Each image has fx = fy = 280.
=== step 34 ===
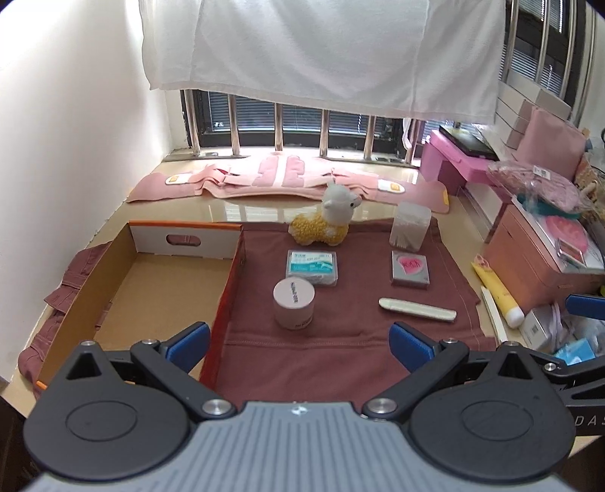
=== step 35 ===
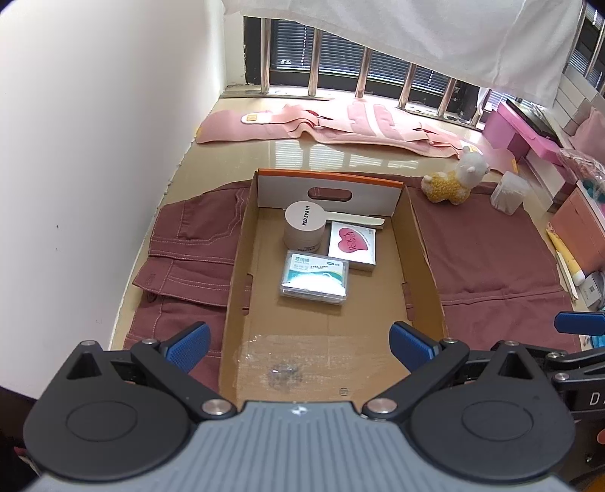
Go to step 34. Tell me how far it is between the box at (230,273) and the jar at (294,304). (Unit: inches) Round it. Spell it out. four inches
